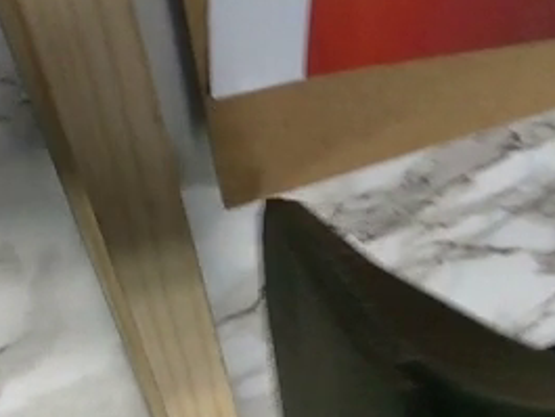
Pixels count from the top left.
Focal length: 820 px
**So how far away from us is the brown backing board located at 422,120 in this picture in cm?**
16.5cm

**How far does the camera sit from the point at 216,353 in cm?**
16.8cm

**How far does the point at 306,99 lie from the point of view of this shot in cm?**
15.0cm

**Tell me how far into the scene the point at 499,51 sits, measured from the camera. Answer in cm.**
15.9cm

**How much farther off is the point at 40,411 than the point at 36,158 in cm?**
5.3cm

